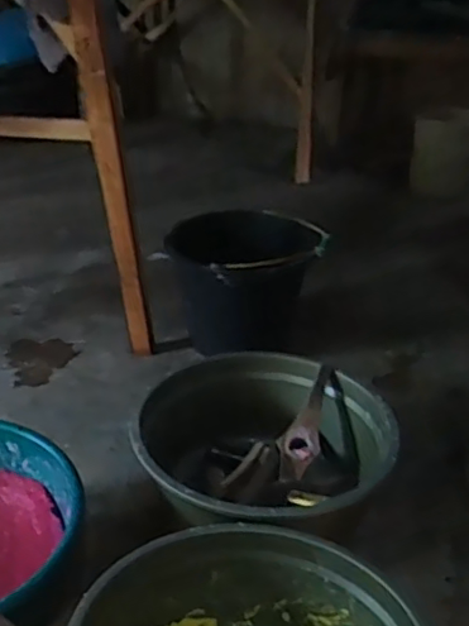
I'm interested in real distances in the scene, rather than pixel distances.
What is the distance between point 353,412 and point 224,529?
0.371m

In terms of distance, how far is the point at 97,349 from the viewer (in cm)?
161.2

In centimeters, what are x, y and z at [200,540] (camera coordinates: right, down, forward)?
(-4.5, 30.5, 90.9)

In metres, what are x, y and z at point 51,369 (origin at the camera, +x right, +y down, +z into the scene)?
(-0.396, 0.129, 1.524)

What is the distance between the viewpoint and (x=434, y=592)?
101.4 centimetres

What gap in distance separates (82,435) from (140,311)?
0.319 meters

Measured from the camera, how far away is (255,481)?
3.584ft

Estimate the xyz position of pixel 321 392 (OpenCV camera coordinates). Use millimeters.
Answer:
(148, 143, 1222)

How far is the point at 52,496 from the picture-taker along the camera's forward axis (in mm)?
1063

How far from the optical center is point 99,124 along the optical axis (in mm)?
1387

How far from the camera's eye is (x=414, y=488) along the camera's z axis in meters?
1.198

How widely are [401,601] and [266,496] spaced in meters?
0.302

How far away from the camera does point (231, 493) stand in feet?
3.458

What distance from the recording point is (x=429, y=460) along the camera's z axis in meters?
1.209

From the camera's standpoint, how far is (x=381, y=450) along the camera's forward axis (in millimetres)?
1104
